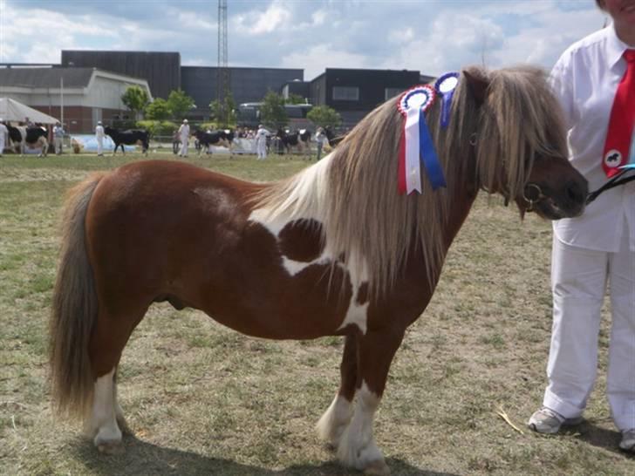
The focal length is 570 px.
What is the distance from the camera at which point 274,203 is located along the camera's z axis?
294 centimetres

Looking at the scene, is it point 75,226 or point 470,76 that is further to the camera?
point 75,226

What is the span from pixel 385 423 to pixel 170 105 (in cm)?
6383

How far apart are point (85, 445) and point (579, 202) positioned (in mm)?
3024

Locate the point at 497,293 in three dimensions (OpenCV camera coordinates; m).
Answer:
(2.08, 0.64, 6.55)

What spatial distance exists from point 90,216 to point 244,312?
40.2 inches

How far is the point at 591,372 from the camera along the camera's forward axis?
3680 millimetres

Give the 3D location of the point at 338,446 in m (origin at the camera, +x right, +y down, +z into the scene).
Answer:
(0.12, 1.20, 3.26)

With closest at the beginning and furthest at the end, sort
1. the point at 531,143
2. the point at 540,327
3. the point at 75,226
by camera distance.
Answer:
the point at 531,143, the point at 75,226, the point at 540,327

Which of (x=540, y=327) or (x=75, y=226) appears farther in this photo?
(x=540, y=327)

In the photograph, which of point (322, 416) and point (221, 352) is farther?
point (221, 352)

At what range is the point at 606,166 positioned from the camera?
10.8 feet

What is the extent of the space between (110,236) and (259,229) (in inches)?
33.0

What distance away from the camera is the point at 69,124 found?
5547cm

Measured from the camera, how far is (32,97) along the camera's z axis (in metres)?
59.3

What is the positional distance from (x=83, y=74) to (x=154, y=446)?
2593 inches

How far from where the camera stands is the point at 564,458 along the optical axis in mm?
3367

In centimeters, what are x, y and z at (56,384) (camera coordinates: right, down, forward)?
(-150, 84, 325)

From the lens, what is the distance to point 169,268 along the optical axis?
3033 millimetres

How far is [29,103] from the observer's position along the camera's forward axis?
194 ft

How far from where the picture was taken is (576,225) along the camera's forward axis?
347 cm

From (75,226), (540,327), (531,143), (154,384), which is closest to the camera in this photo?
(531,143)

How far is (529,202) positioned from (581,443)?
1.77 metres
